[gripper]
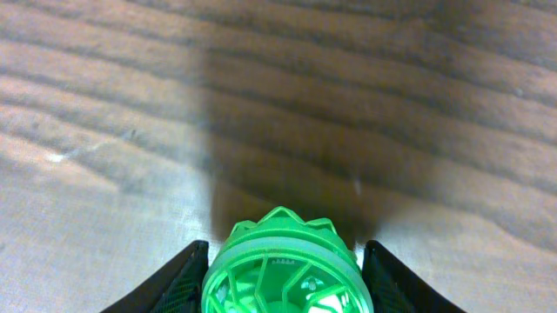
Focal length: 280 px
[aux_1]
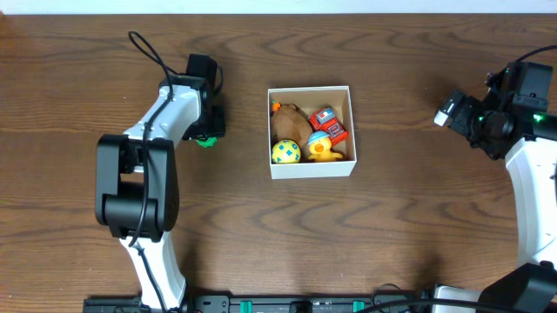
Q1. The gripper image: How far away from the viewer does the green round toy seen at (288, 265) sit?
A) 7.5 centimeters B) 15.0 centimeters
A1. A

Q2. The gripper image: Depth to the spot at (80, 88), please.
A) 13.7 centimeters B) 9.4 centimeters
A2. B

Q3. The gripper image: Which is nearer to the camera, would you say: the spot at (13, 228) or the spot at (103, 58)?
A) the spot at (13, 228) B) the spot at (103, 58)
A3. B

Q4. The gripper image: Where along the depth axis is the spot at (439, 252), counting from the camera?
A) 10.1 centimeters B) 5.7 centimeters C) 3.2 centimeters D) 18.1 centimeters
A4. A

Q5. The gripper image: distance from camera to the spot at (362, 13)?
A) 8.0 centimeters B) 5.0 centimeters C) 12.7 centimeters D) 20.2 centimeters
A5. A

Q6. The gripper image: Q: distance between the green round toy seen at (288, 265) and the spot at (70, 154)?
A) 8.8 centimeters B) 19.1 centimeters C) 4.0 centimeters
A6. A

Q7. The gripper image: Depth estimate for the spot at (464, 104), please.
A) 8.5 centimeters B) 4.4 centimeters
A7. A

